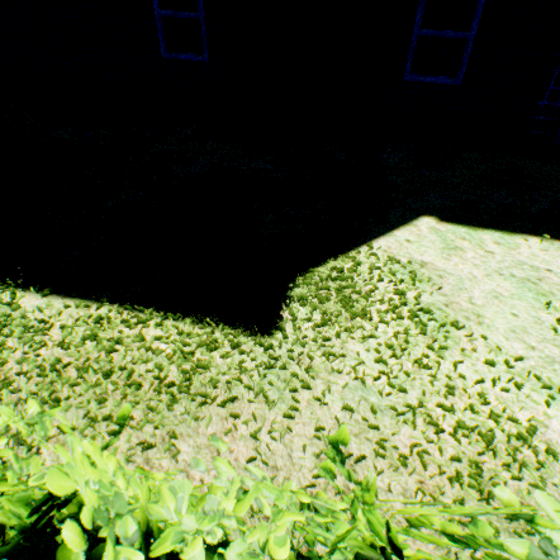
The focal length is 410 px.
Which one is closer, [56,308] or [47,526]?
[47,526]

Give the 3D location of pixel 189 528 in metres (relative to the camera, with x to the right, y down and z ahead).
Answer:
(-0.25, 0.70, 1.15)

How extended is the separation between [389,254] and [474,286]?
1105 millimetres

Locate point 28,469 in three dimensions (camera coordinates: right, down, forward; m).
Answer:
(-1.00, 0.75, 1.64)

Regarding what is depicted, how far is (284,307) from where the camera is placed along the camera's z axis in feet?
15.4

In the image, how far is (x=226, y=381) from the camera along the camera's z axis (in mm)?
3917

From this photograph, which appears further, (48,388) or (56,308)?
(56,308)

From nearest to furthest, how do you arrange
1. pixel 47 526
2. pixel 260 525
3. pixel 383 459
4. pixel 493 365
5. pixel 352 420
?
pixel 260 525 < pixel 47 526 < pixel 383 459 < pixel 352 420 < pixel 493 365

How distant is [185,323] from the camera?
14.7ft

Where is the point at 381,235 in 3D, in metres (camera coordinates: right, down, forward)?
(1.45, -0.64, 5.73)

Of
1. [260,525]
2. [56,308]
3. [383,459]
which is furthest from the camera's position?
[56,308]

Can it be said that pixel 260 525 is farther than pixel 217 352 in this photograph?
No

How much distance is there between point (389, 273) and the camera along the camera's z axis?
5.07 metres

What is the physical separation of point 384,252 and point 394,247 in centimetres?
19

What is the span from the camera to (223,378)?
3.98 metres

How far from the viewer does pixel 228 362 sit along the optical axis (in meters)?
4.09

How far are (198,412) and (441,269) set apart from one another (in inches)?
137

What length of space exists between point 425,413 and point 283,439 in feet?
4.32

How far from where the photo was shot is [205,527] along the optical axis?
116cm

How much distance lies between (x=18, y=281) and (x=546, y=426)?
5905 millimetres

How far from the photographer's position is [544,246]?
558 centimetres

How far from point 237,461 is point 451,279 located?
3.40 metres

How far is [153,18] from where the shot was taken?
807 centimetres
